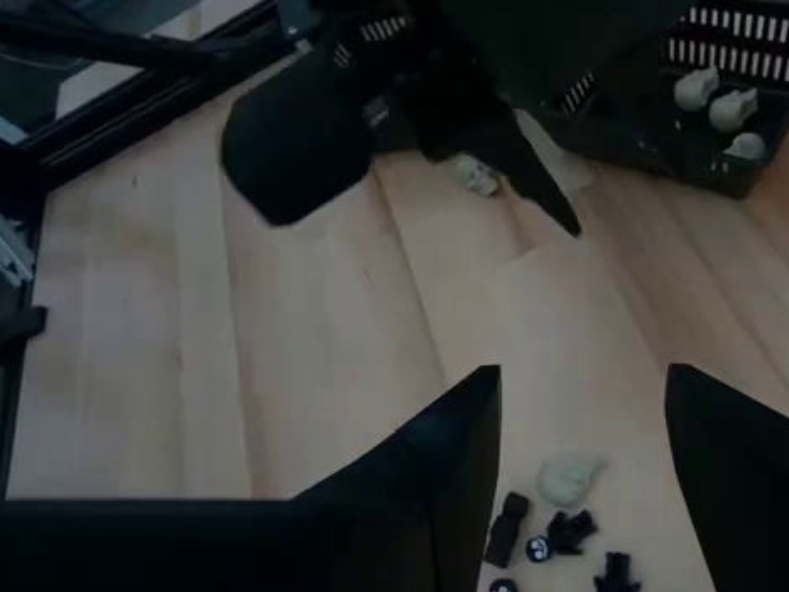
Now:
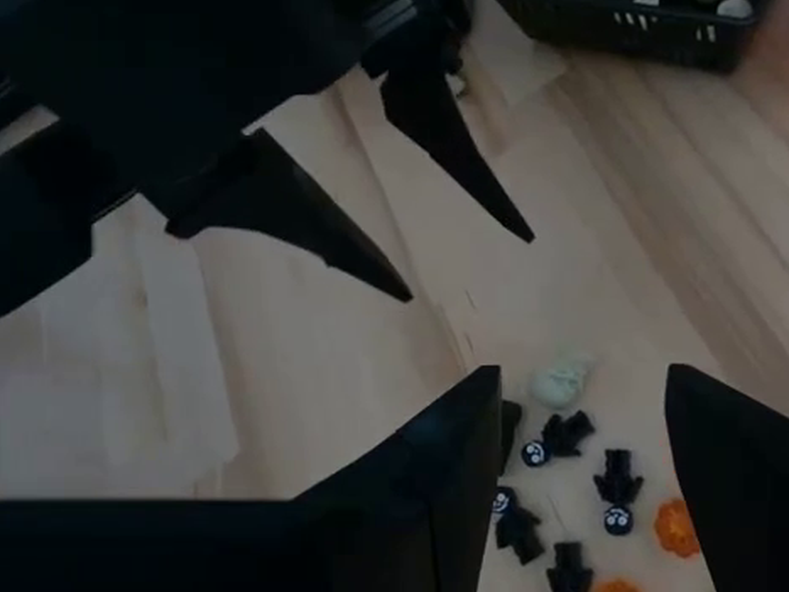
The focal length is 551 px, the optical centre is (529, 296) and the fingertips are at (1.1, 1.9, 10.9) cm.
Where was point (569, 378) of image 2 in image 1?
[576, 478]
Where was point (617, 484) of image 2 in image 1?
[616, 588]
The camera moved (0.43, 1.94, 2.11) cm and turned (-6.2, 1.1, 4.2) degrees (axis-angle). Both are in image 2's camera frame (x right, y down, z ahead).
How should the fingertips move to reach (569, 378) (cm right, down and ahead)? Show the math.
Same point in image 1: (576, 478)
Lens distortion: small
With the camera's turn undone = (576, 478) rotated by (6.2, -1.1, -4.2) degrees = (575, 410)
Disparity in y = 410 − 378 = 32 px
Pixels from centre = 410 − 296 = 114 px
Depth = (focal length × move down − pixels from centre × move ahead) / disparity = (551 × 1.94 − 114 × 2.11) / 32 = (1068.94 − 240.54) / 32 = 828.4 / 32 = 25.9 cm
Right of the camera = (x − centre x) × depth / focal length = (569 − 529) × 25.9 / 551 = 1.9 cm
Down from the camera = (y − centre y) × depth / focal length = (378 − 296) × 25.9 / 551 = 3.9 cm
Offset = (right, down, depth) − fingertips = (1.9, 3.9, 25.9) − (1.1, 1.9, 10.9) = (0.8, 2.0, 15.0) cm
Between the fingers? no
